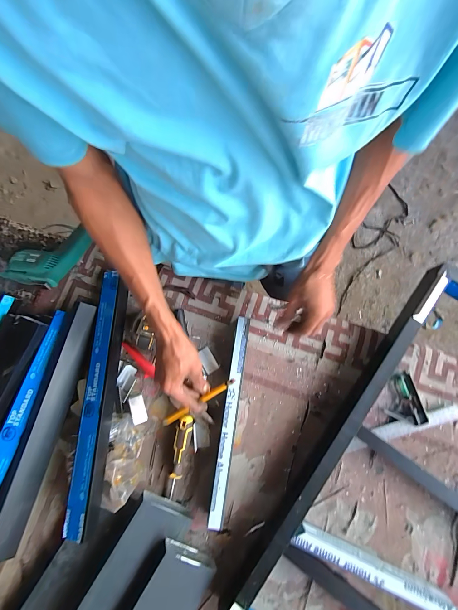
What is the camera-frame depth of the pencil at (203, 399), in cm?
44.3
